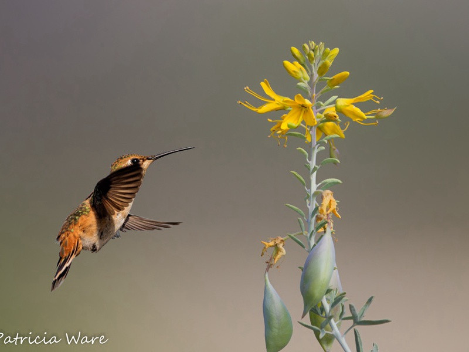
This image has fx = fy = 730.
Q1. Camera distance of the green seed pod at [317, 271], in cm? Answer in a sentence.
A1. Relative to the camera, the green seed pod at [317, 271] sits at a depth of 25.6 centimeters.

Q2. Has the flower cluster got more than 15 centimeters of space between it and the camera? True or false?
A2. True

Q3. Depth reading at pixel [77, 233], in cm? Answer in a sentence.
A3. From where the picture was taken, pixel [77, 233] is about 35.9 centimeters away.

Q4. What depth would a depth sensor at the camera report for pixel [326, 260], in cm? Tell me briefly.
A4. The camera sees pixel [326, 260] at a depth of 25.6 centimeters.

